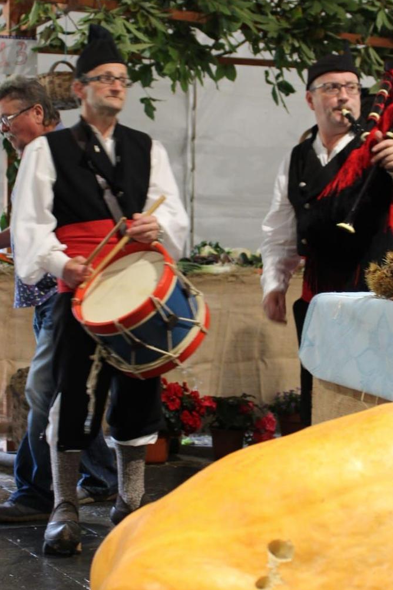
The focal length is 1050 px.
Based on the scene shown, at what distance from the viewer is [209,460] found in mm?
5845

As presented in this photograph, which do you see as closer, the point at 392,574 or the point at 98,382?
the point at 392,574

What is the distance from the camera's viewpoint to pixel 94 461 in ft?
15.9

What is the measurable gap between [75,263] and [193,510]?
2502 mm

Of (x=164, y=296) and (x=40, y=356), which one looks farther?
(x=40, y=356)

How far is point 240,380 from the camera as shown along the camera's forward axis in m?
5.77

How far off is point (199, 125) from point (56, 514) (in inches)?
189

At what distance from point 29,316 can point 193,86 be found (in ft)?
9.30

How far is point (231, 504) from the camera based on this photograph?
3.85 feet

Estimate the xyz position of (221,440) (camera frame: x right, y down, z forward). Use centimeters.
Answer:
(13, 78, 566)

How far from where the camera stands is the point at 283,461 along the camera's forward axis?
1204 millimetres

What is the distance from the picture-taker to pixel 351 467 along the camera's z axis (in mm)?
1183

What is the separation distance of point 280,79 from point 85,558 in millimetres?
3832

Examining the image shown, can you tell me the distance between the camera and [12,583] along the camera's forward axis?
10.9ft

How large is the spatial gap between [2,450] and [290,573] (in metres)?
5.36

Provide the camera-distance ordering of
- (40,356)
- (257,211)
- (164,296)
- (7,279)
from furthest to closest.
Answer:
(257,211), (7,279), (40,356), (164,296)

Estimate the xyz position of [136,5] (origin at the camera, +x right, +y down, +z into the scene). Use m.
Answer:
(-0.33, -1.58, 5.72)

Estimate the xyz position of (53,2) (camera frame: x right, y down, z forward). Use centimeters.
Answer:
(-78, -160, 575)

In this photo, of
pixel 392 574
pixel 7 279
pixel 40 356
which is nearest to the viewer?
pixel 392 574

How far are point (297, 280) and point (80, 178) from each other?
2492mm

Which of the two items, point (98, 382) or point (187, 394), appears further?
point (187, 394)

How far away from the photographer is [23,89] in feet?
15.6

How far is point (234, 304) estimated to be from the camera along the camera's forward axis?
5817mm
